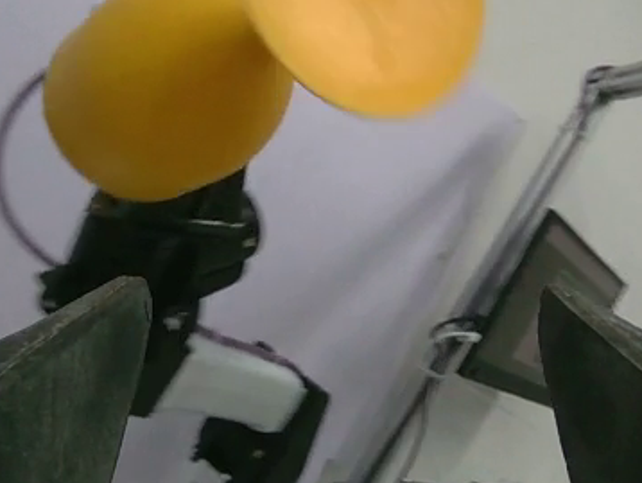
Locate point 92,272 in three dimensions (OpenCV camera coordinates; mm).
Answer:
(-133, 18, 417)

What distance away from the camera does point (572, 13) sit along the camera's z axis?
1.021 metres

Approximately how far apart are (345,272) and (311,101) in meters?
0.233

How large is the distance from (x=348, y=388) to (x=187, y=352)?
1.721 ft

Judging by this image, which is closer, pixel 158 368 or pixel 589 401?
pixel 589 401

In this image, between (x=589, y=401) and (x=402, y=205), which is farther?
(x=402, y=205)

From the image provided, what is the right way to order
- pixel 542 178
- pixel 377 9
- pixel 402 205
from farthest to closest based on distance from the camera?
pixel 402 205
pixel 542 178
pixel 377 9

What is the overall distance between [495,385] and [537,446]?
326mm

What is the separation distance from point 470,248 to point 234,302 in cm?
34.6

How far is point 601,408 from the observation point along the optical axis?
0.107 meters

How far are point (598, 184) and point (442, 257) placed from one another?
28.1 centimetres

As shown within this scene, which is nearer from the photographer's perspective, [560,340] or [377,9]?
[560,340]

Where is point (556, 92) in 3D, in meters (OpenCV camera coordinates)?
(0.353, -0.223, 1.027)

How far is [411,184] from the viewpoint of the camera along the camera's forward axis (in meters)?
0.973

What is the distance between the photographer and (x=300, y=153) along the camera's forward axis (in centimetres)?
92.5

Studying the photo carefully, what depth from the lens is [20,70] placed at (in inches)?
32.99

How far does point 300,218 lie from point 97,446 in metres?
0.812

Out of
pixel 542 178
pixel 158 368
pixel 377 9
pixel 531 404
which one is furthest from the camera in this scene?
pixel 531 404

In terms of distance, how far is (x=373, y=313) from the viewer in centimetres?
97.7

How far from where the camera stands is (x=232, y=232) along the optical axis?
0.434 meters

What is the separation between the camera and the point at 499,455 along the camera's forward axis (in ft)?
3.479

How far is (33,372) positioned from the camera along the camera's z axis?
10.1 cm

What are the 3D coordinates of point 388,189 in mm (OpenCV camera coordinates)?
(93, -72, 964)
